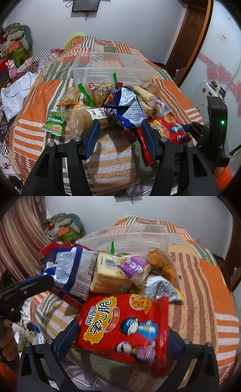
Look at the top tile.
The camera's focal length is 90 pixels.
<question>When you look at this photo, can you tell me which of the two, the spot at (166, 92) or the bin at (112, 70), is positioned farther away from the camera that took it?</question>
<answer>The spot at (166, 92)</answer>
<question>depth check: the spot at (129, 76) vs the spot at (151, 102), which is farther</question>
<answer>The spot at (129, 76)</answer>
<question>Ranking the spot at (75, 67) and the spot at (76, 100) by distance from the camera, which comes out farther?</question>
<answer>The spot at (75, 67)</answer>
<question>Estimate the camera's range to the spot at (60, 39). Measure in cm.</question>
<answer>106.6 centimeters</answer>
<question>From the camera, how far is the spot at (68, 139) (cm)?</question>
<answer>14.8 centimeters</answer>
